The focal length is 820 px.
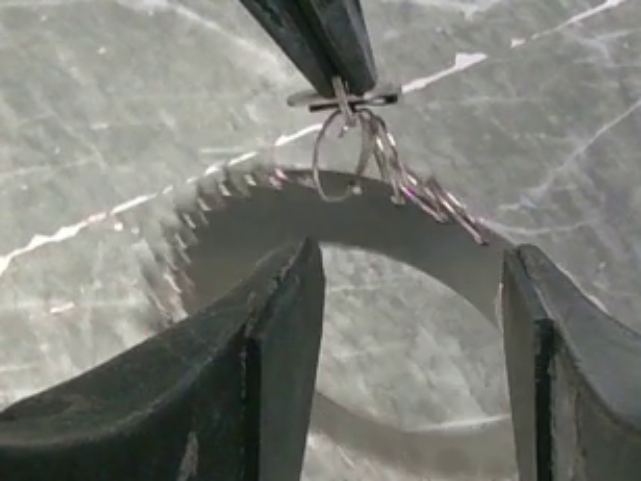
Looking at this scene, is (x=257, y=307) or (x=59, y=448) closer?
(x=59, y=448)

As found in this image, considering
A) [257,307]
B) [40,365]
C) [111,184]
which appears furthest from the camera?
[111,184]

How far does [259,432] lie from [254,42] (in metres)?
0.408

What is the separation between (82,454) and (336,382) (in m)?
0.375

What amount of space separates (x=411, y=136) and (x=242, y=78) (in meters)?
0.102

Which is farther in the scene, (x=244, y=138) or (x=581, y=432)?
(x=244, y=138)

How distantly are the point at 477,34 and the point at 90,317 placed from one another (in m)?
0.276

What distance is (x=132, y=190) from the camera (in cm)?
44.9

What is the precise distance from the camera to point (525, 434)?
110 millimetres

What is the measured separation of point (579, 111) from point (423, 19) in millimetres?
113

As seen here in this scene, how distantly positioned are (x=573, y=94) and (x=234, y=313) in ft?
1.403

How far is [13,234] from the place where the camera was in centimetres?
43.7

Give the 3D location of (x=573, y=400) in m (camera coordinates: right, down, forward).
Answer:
(0.025, 0.016, 0.079)

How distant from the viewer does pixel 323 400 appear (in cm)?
42.1

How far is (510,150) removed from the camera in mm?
475

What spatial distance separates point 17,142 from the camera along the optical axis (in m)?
0.452

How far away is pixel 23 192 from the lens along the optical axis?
17.49 inches

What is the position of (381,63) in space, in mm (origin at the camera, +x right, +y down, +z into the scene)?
(37, -106, 486)

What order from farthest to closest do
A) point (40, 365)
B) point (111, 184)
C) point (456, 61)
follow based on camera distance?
point (456, 61) → point (111, 184) → point (40, 365)

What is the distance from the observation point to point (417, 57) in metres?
0.490

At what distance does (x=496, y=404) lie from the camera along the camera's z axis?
1.401ft

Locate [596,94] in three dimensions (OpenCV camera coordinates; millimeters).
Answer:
(173, -91, 492)

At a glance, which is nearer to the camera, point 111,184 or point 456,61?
point 111,184
